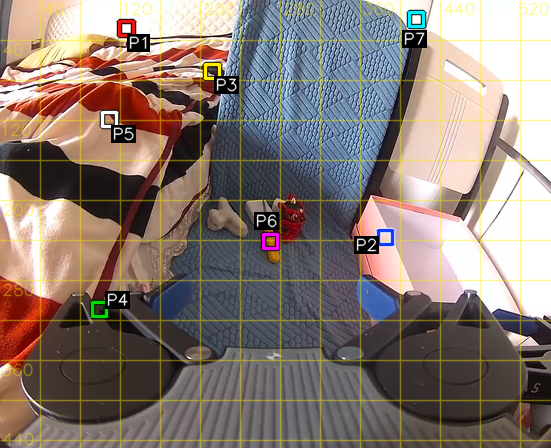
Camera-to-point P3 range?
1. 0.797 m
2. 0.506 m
1. 0.797 m
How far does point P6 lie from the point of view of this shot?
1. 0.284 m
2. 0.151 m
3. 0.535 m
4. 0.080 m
3. 0.535 m
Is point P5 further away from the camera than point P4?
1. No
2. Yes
2. Yes
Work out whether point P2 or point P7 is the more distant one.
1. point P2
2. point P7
2. point P7
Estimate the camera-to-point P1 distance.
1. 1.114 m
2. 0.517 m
1. 1.114 m
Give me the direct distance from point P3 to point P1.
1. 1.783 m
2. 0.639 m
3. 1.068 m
3. 1.068 m
